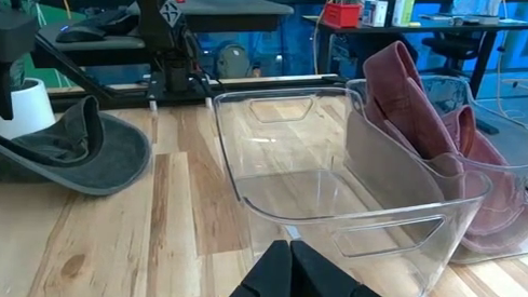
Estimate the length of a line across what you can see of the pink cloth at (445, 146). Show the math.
Real size ~ 23.1 cm
Edges: (374, 54), (519, 243)
Size in the image = sqrt((519 - 374)**2 + (243 - 54)**2) = 238 px
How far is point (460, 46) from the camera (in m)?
3.152
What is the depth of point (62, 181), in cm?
38.4
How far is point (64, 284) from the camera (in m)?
0.295
